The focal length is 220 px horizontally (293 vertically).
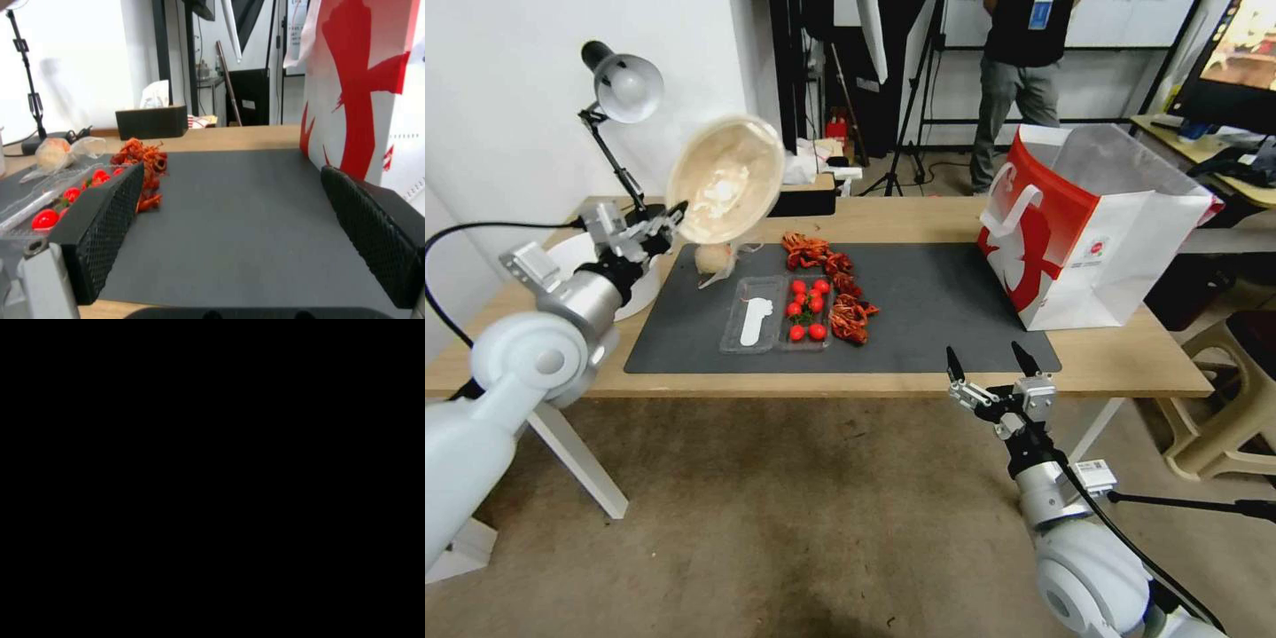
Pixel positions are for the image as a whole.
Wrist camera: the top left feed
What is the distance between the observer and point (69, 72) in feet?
2.818

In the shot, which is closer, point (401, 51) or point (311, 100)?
point (401, 51)

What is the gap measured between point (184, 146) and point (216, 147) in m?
0.104

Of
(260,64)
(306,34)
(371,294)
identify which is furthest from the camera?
(260,64)

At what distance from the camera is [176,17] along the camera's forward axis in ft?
3.808

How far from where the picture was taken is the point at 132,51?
84.3 cm

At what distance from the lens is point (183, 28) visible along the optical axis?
1275 mm

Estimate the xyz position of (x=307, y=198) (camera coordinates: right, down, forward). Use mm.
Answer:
(158, 47, 360)

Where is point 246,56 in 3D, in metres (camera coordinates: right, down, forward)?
(0.414, -0.964, 2.650)

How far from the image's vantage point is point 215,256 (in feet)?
0.891

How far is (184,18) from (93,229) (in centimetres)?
142.0

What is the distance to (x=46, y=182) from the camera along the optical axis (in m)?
0.491

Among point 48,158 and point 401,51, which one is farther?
point 48,158

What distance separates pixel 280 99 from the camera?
8.348 ft

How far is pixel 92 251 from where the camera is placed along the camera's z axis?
0.075 m

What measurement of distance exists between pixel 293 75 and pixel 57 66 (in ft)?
7.097

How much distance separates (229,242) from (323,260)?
0.113 meters

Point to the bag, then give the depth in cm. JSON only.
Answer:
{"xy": [367, 89], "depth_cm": 26.0}
